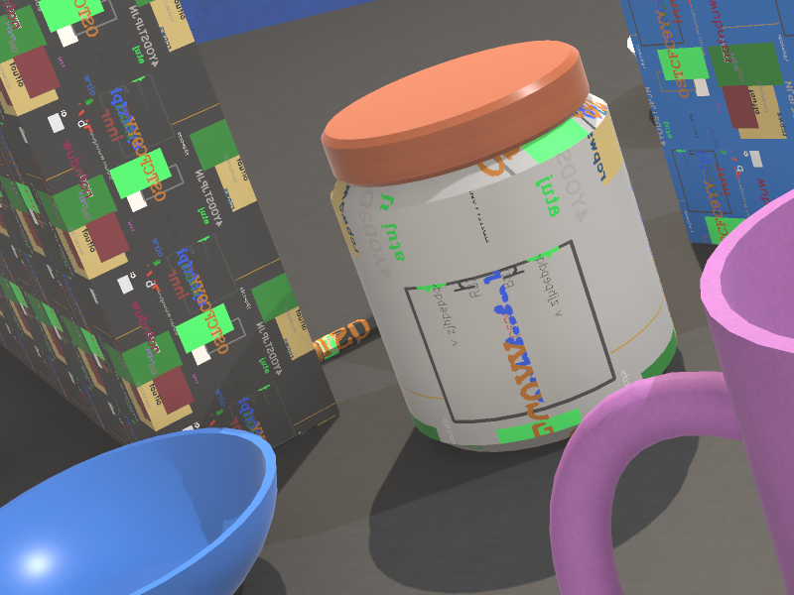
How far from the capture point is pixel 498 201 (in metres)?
0.414

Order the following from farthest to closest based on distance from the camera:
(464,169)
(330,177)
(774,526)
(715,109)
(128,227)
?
1. (330,177)
2. (715,109)
3. (128,227)
4. (464,169)
5. (774,526)

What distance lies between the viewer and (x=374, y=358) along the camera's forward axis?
556mm

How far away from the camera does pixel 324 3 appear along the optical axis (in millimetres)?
4312

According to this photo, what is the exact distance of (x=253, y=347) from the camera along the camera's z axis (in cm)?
50.0

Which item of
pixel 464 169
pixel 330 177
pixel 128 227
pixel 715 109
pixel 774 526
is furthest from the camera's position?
pixel 330 177

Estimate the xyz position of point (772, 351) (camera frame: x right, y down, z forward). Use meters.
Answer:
(0.049, 0.007, 0.195)

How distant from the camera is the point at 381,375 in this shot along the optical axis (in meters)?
0.539

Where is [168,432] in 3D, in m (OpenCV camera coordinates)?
(-0.075, 0.044, 0.491)

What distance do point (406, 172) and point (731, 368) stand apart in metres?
0.218

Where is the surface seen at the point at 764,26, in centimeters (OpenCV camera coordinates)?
(11.7, -8.6, 48.0)

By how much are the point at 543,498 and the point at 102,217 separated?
0.537 ft

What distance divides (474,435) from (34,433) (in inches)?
9.17

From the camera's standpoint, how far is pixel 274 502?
0.414 meters

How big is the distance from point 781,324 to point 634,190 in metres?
0.396

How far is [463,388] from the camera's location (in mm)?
439

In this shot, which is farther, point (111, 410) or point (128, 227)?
point (111, 410)

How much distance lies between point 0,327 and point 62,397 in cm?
9.2

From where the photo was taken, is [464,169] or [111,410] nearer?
[464,169]

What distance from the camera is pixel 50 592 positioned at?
448mm

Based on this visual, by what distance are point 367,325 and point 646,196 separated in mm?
134

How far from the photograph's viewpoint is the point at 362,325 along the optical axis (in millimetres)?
573

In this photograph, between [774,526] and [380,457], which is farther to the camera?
[380,457]
